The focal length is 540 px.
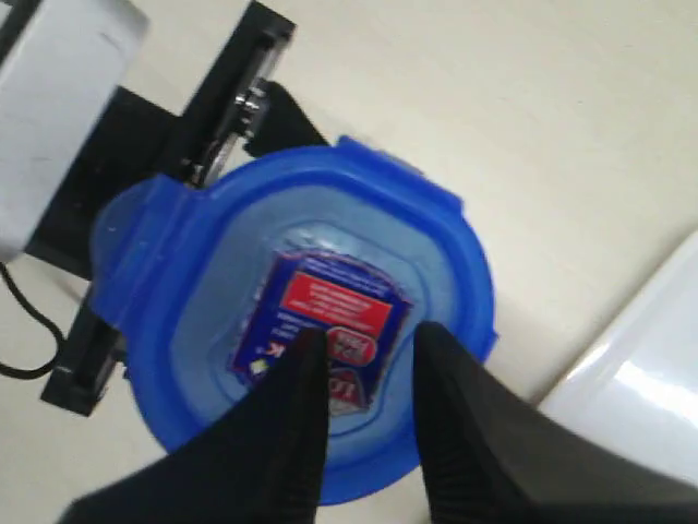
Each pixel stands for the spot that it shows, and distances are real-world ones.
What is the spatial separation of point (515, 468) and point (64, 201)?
0.15 meters

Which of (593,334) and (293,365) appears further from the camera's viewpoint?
(593,334)

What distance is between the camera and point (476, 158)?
0.31m

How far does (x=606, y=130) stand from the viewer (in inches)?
11.87

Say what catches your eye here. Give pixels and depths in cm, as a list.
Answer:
- tray (633, 382): 28.2 cm

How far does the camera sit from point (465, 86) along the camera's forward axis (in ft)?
1.04

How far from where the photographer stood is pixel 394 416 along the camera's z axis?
0.13 meters

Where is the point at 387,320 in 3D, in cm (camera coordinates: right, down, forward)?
(0.9, 1.8, 12.5)

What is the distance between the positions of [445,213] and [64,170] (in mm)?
103

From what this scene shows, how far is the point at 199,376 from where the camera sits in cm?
12.6

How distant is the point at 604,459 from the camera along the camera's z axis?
64 millimetres

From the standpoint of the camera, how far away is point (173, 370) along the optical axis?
12.6 centimetres

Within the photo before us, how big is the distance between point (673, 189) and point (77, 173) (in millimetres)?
287

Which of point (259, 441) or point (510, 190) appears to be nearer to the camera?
point (259, 441)

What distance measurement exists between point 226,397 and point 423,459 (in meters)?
0.05

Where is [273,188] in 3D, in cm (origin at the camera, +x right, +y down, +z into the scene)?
(-1.7, -1.2, 12.3)

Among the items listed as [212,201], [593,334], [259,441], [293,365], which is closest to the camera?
[259,441]

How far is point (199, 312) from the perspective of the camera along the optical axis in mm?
125
